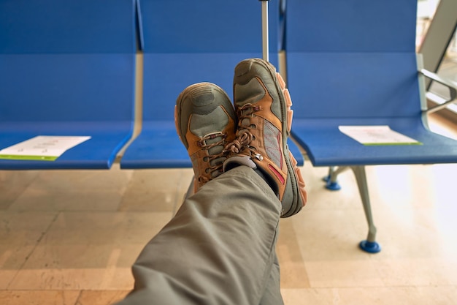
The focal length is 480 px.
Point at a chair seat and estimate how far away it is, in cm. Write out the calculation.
Pixel: (167, 148)
Opposite edges: (128, 148), (300, 153)
Size in the image = sqrt((300 - 128)**2 + (153 - 148)**2) = 172 px
Physical size ~ 40.2 cm
Distance from the camera = focal length * physical size / size in the image = 480 * 40.2 / 172 = 112.2 cm
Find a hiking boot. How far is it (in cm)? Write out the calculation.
Pixel: (265, 132)
Opposite edges: (247, 60), (287, 216)
Size in the image = sqrt((287 - 247)**2 + (216 - 60)**2) = 161 px
Physical size ~ 31.5 cm
Distance from the camera = focal length * physical size / size in the image = 480 * 31.5 / 161 = 93.9 cm
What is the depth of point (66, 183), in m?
1.49
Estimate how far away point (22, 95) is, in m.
1.35
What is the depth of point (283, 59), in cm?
138.2
